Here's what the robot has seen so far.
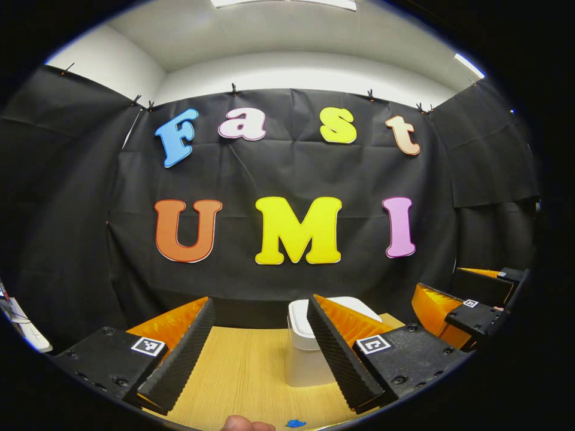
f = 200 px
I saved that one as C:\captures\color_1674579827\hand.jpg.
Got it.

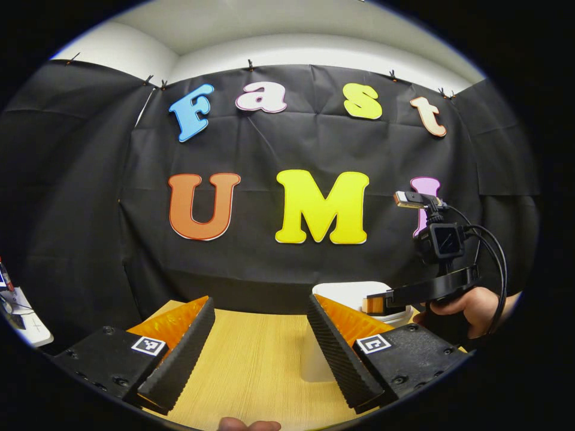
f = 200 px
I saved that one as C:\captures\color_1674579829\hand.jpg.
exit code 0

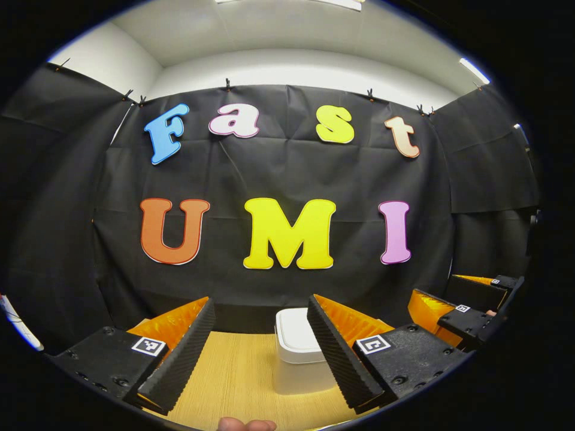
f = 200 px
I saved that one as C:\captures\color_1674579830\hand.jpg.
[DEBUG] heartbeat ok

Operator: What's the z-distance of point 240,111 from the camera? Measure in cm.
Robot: 71.8 cm
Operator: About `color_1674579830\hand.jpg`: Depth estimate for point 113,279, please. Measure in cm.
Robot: 50.1 cm
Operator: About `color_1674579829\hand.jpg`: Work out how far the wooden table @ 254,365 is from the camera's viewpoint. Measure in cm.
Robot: 33.8 cm
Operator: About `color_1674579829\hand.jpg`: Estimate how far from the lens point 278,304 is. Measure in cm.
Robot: 65.0 cm
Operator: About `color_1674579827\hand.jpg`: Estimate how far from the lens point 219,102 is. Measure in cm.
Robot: 76.1 cm
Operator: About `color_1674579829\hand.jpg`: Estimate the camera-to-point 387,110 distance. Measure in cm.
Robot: 66.3 cm
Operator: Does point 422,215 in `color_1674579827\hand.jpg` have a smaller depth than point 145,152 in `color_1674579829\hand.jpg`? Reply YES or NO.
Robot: NO
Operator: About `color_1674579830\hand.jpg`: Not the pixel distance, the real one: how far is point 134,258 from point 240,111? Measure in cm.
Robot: 83.1 cm
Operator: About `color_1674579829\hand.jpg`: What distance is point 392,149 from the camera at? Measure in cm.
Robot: 67.6 cm
